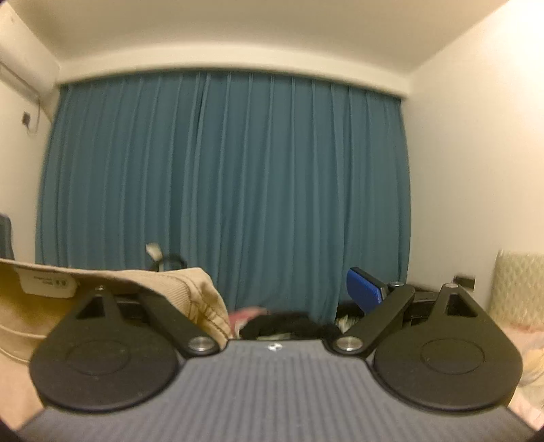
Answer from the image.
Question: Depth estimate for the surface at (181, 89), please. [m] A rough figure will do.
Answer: 1.7 m

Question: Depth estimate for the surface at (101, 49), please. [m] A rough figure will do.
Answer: 1.4 m

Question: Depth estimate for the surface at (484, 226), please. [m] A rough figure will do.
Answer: 1.2 m

